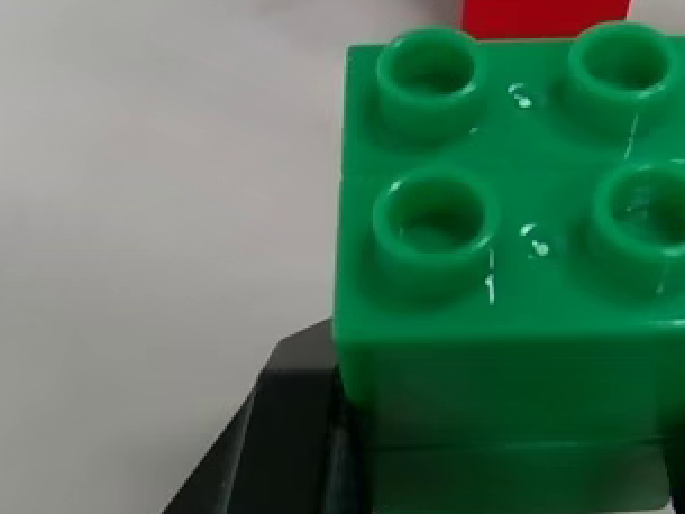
When the spot at [286, 506] and the spot at [629, 503] are compared by camera distance, the farther is the spot at [629, 503].
The z-distance from the camera to the spot at [466, 79] is 8.3 cm.
The z-distance from the camera to the spot at [371, 315] is 7.1 cm.
The distance between the lens and the spot at [66, 360] is 11.8 cm.
The depth of the spot at [616, 391] is 7.2 cm.
In this image, the depth of the spot at [391, 176] is roughly 7.9 cm.
